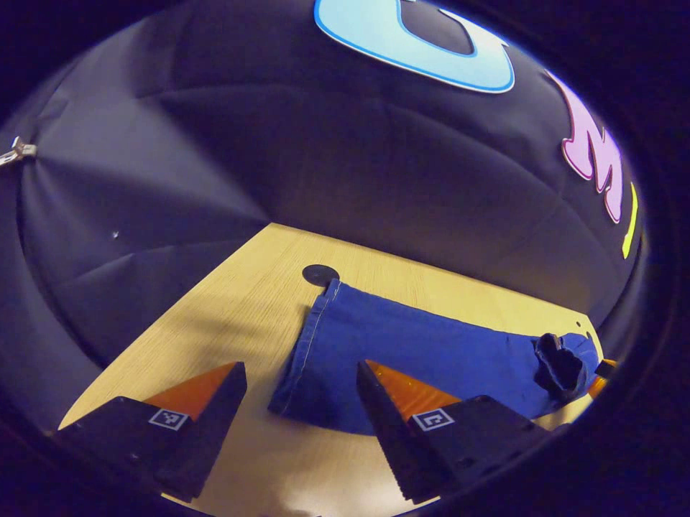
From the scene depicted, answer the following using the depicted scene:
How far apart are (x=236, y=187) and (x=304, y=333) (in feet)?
1.03

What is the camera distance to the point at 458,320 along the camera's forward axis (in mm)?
313

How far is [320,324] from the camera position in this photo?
0.809 ft

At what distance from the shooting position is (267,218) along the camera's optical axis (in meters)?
0.43

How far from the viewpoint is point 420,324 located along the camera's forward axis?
0.938 ft

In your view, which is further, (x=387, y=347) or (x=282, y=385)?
(x=387, y=347)

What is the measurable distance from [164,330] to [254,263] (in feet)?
0.57

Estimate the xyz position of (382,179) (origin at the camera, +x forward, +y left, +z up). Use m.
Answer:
(0.325, -0.060, 0.133)

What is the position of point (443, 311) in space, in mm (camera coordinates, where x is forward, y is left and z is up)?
(336, -160, -94)

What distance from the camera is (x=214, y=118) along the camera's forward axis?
25.7 centimetres

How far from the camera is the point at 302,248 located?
393 mm

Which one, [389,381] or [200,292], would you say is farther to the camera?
[200,292]

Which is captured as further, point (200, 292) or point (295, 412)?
point (200, 292)

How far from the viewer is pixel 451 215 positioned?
34.7cm

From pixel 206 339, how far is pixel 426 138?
14.79 inches

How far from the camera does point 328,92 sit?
0.22 metres

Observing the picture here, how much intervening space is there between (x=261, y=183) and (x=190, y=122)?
188mm

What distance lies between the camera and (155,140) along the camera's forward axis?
0.24m

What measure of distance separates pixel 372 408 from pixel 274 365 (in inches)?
4.53

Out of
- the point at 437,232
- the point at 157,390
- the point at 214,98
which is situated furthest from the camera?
the point at 437,232

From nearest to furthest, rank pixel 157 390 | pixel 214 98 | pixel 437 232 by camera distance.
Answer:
1. pixel 157 390
2. pixel 214 98
3. pixel 437 232

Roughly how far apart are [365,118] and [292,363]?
0.34m

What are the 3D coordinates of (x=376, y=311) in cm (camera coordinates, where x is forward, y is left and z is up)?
(28.5, -4.2, -7.7)
